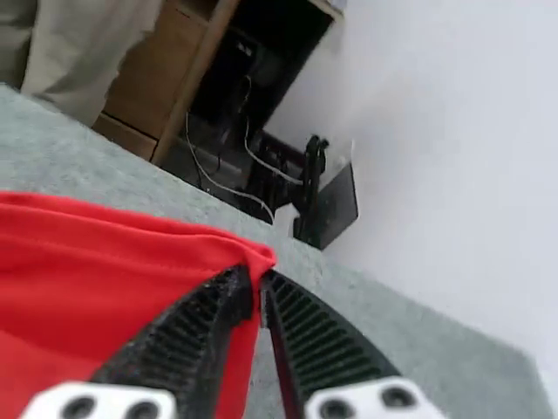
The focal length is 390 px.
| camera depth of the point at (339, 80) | 137 centimetres. |
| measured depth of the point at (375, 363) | 9 centimetres. |
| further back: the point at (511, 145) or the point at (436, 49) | The point at (436, 49). |
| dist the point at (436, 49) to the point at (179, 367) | 103 centimetres. |
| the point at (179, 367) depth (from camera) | 8 centimetres. |
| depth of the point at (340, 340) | 9 centimetres. |
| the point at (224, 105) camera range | 142 centimetres. |
